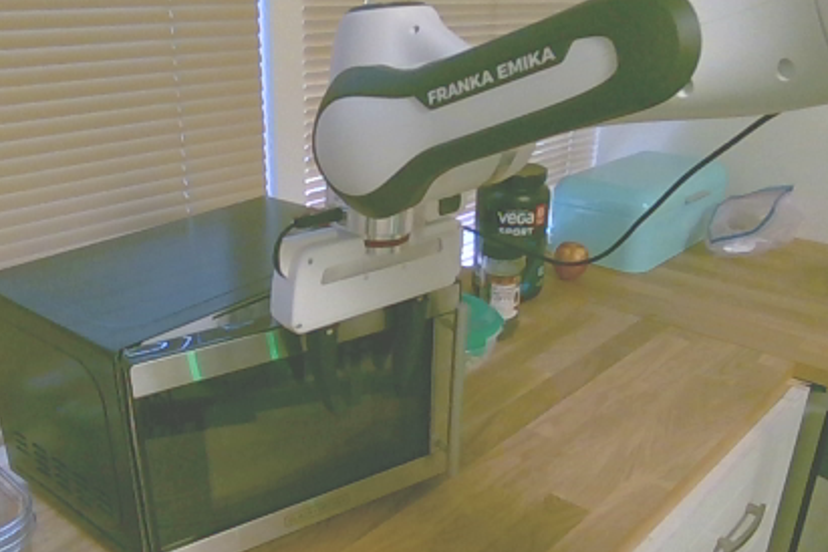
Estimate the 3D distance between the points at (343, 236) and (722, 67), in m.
0.330
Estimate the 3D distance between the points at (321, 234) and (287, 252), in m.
0.035
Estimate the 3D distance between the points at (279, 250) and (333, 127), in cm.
14.7
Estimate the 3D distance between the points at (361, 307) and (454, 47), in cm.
23.0
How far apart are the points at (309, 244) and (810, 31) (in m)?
0.373
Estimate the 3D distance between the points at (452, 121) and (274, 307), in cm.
25.6
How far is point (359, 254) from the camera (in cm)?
68.5
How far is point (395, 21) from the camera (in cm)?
59.8
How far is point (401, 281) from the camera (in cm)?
72.9
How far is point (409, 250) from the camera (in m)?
0.726
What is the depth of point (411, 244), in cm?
72.4
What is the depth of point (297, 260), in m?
0.649
